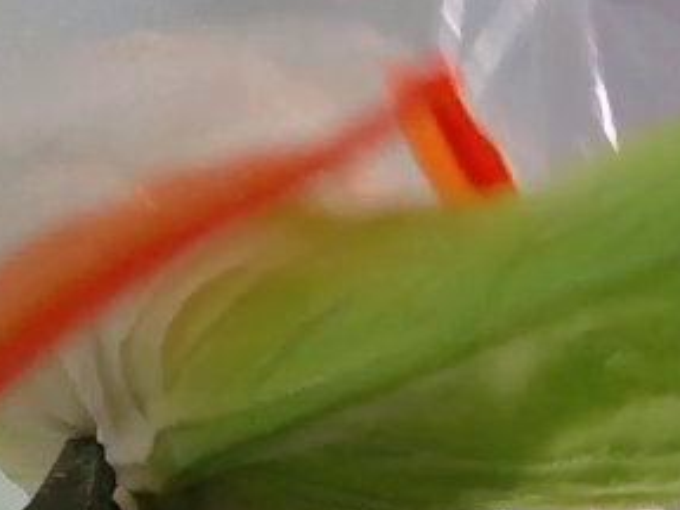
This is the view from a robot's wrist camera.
Prompt: camera to the bok choy at 589,308 distance pls
Response: 8.6cm

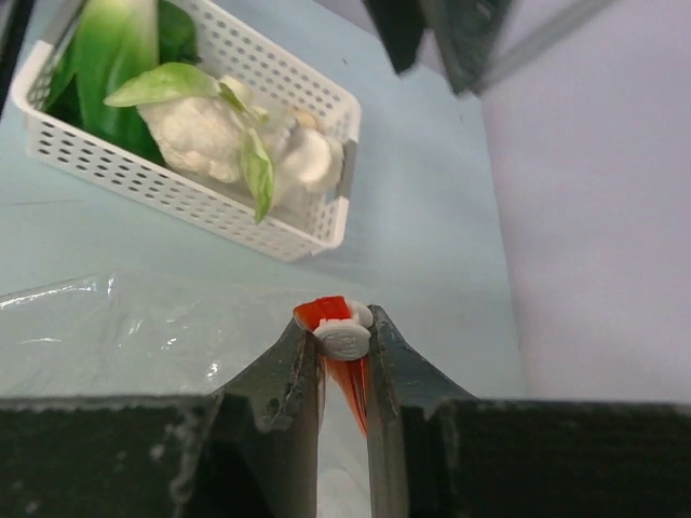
Prompt: camera to the small mushroom at 319,159 distance pls
Response: 48.0cm

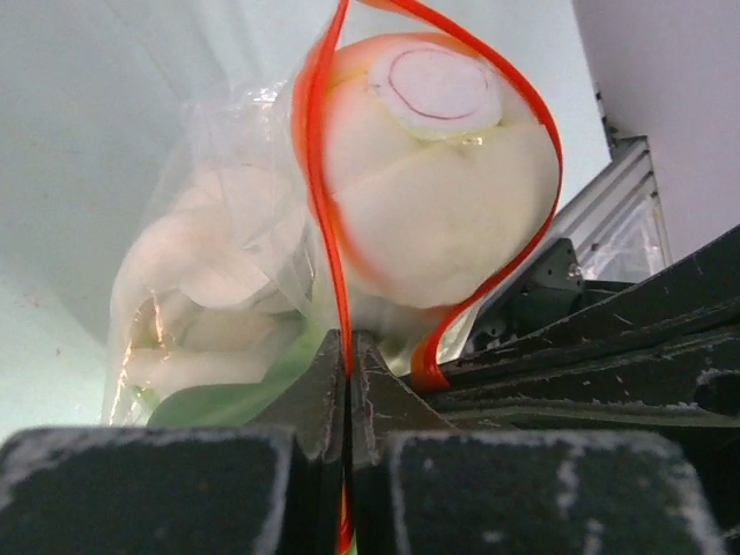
Prompt: camera to the bag at 209,139 distance pls
Response: 30.0cm

